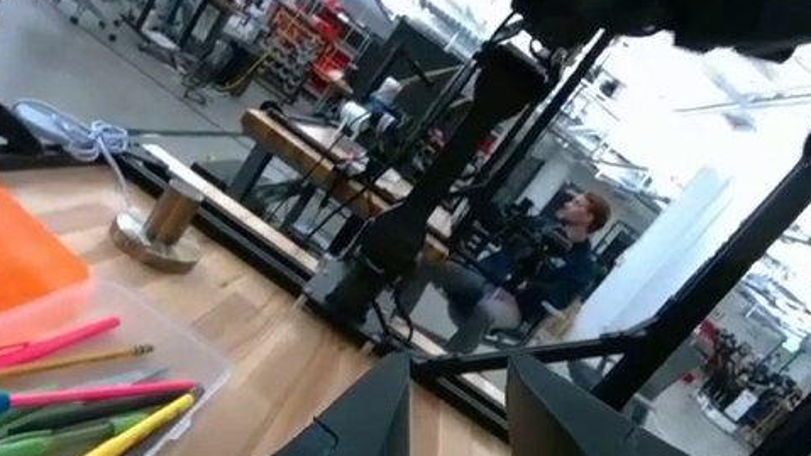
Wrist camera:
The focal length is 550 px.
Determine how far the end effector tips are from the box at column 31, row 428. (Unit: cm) About 31.3 cm straight-line.
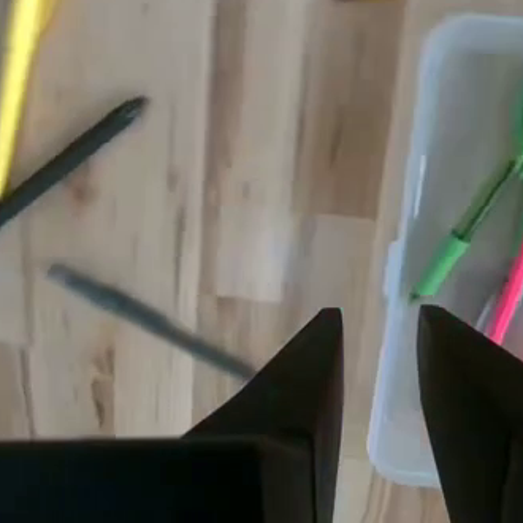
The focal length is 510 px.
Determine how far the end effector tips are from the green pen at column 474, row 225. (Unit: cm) About 14.7 cm straight-line.
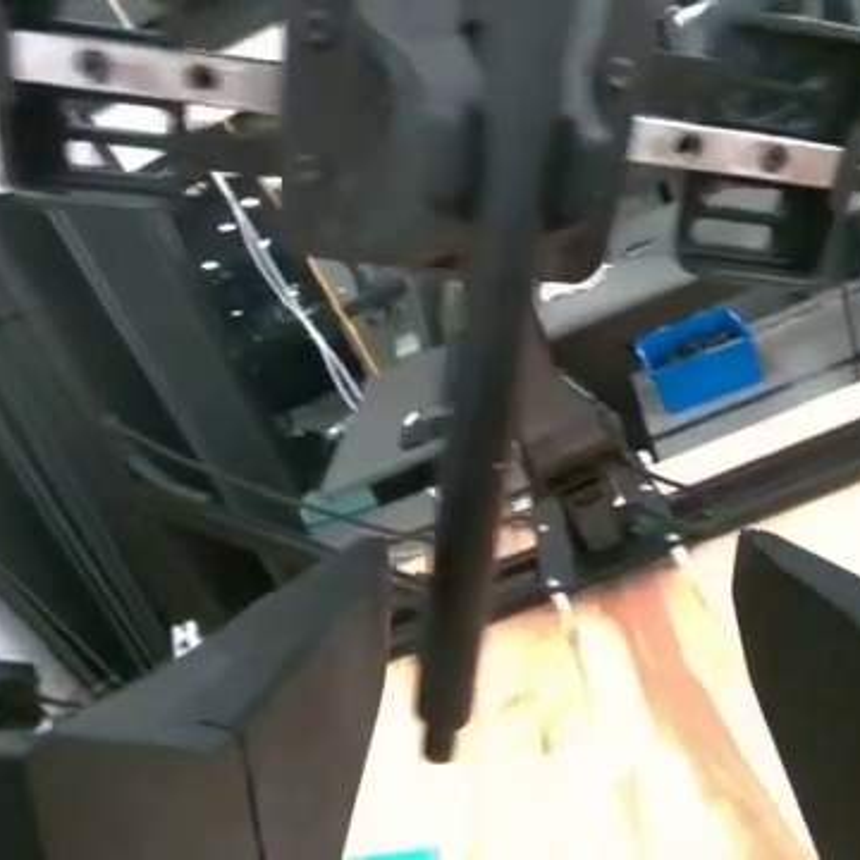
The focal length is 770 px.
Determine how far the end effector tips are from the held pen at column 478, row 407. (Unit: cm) About 2.6 cm straight-line.
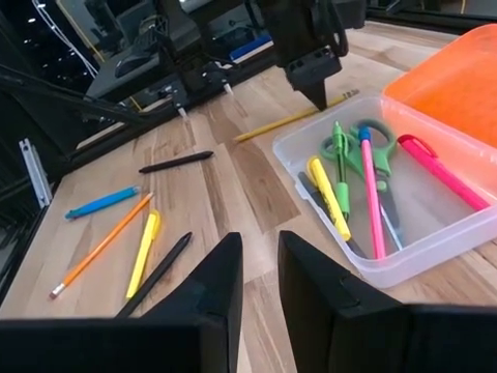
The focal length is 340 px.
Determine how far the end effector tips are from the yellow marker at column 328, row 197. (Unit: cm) About 21.6 cm straight-line.
